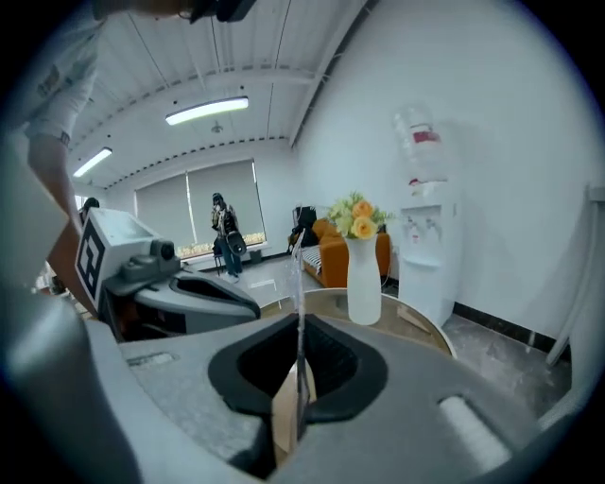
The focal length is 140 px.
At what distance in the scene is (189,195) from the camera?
117.73 inches

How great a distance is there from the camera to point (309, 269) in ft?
5.230

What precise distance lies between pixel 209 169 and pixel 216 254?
225.4cm

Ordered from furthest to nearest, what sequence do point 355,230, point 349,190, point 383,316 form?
point 349,190 → point 383,316 → point 355,230

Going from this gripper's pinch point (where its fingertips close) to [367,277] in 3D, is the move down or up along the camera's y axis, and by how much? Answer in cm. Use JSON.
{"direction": "down", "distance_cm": 3.2}

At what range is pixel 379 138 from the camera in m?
1.054

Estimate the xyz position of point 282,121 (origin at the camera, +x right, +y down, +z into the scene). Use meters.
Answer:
(-0.458, -2.659, 2.558)

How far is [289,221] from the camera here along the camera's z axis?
11.936 feet

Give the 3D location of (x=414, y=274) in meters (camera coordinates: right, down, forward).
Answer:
(0.661, 0.190, 0.712)

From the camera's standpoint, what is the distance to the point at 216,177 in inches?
123.77

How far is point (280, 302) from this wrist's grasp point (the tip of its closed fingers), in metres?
0.508

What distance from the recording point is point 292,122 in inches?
104.51

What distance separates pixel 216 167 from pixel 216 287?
4.166 m

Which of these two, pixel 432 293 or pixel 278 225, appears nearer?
pixel 432 293

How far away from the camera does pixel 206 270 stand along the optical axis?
10.085ft

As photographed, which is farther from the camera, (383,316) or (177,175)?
(177,175)

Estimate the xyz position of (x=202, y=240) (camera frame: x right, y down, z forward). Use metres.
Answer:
(-2.562, -0.054, 3.211)

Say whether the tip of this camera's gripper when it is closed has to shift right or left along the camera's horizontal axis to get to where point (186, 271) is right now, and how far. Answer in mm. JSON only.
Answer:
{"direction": "left", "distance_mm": 132}

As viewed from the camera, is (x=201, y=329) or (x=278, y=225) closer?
(x=201, y=329)

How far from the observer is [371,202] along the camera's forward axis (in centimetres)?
140.6

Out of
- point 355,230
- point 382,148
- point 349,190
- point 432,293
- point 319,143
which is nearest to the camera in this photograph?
point 355,230

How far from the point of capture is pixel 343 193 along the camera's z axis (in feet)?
6.101

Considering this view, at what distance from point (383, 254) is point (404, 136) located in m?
0.987

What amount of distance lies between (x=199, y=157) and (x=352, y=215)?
4.274 meters

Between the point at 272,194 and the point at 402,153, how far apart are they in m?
3.190

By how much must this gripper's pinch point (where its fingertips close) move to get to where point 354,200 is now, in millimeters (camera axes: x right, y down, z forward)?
(123, -146, 195)

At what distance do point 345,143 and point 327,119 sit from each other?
0.664 m
